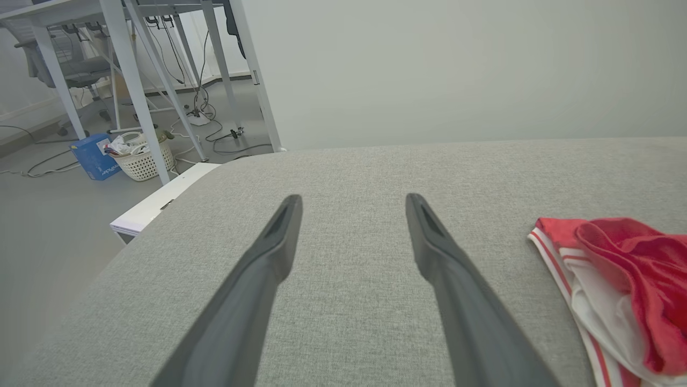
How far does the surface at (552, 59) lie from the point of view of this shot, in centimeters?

About 49.9 centimeters from the camera.

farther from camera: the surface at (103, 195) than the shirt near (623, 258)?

Yes.

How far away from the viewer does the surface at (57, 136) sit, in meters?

Close to 2.254 meters.

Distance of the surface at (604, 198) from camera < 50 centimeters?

Yes.

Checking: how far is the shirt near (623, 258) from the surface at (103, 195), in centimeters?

Roughly 177.4 centimeters.

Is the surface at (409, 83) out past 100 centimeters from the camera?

No.

